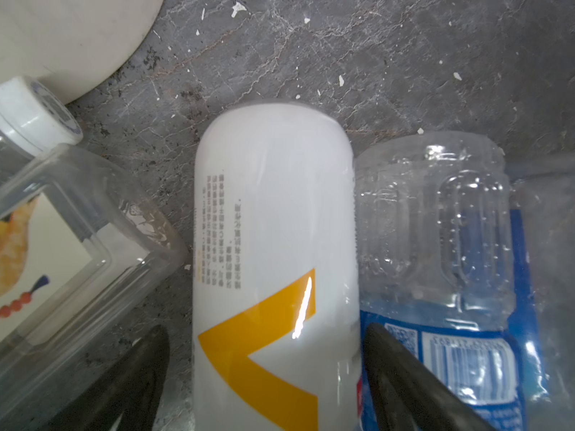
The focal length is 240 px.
camera distance: the spot at pixel 187,315 less than the spot at pixel 450,300?
=> no
Which one is more distant from the lens: the spot at pixel 116,111 or the spot at pixel 284,264?
=> the spot at pixel 116,111
Let me know how far beyond the spot at pixel 9,103 the spot at pixel 177,275 sits along the viewing direction.
=> 0.050 metres
Compute the norm of the vector from the spot at pixel 101,344 to the spot at pixel 187,315.
=> 0.045 metres
What's the depth of the spot at pixel 101,344 in this frame?
=> 0.121 metres
